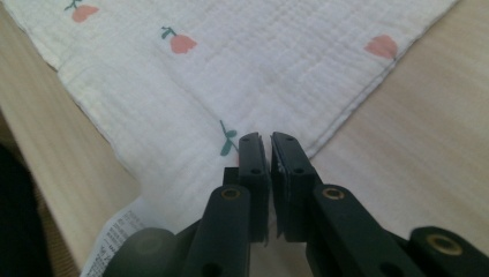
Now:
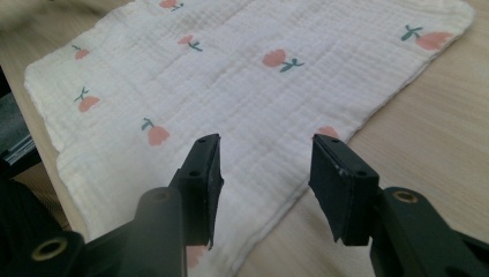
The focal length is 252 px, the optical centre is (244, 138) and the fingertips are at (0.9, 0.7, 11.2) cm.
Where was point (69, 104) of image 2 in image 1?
[58, 14]
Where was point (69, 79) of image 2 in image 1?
out of view
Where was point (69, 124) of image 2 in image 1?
[63, 35]
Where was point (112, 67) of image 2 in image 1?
out of view
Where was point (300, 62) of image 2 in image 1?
out of view
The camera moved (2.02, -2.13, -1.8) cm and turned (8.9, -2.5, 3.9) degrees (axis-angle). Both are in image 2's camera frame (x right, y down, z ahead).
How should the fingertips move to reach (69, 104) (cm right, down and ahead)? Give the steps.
Same point in image 1: (58, 14)
Lens distortion: small
Without the rotation = (58, 14) rotated by (-8.9, 2.5, -3.9) degrees = (78, 74)
Disparity in y = 74 − 104 = -30 px
Pixels from centre = 74 − 138 = -64 px
Depth = (focal length × move down − pixels from centre × move ahead) / disparity = (252 × (-2.13) − (-64) × (-1.8)) / (-30) = (-536.76 − 115.2) / (-30) = -651.96 / (-30) = 21.7 cm
Right of the camera = (x − centre x) × depth / focal length = (69 − 244) × 21.7 / 252 = -15.1 cm
Down from the camera = (y − centre y) × depth / focal length = (104 − 138) × 21.7 / 252 = -2.9 cm
Offset = (right, down, depth) − fingertips = (-15.1, -2.9, 21.7) − (0.9, 0.7, 11.2) = (-16.0, -3.6, 10.5) cm
Would the fingertips close on that exact spot? no
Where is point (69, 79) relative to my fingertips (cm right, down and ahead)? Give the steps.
Same point in image 1: out of view, so can't triangulate
Estimated depth ≈ 22.5 cm
Right of the camera ≈ -15.8 cm
Down from the camera ≈ -5.3 cm
Offset = (right, down, depth) − fingertips = (-15.8, -5.3, 22.5) − (0.9, 0.7, 11.2) = (-16.7, -6.0, 11.3) cm
Would the fingertips close on that exact spot? no
